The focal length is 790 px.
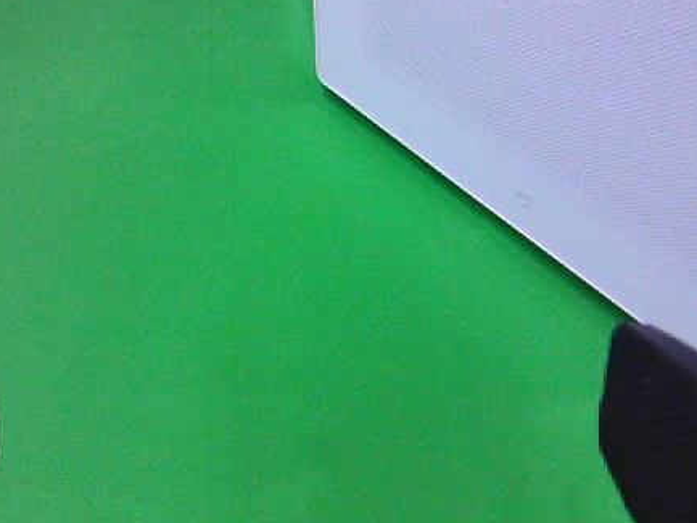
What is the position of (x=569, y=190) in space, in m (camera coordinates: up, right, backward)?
(0.036, 0.111, -0.409)

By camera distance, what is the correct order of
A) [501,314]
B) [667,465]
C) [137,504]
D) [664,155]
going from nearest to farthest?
[667,465]
[664,155]
[137,504]
[501,314]

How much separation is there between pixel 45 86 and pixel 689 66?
43.6cm

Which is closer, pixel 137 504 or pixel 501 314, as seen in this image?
pixel 137 504

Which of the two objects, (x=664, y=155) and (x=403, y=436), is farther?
(x=403, y=436)

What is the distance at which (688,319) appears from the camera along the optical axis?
1.296ft

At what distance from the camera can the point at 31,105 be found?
0.55 meters

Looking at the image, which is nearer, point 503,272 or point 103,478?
point 103,478

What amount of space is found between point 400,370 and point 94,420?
6.22 inches

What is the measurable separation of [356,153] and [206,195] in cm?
10.2

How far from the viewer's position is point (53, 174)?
50.9 centimetres

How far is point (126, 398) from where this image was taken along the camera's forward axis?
0.41m

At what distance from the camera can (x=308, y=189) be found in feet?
1.64

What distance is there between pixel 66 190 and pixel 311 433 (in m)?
0.23

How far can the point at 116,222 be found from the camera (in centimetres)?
48.5

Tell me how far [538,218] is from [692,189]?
0.11 metres

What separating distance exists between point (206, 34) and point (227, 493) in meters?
0.36

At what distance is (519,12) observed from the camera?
361 mm

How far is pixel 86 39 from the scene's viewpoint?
0.59m

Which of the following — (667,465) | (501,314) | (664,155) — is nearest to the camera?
(667,465)

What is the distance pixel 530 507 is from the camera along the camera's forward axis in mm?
380

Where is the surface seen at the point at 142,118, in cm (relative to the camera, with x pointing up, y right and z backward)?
(9.9, -14.4, -54.0)

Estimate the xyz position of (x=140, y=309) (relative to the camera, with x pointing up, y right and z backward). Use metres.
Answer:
(-0.027, -0.117, -0.447)
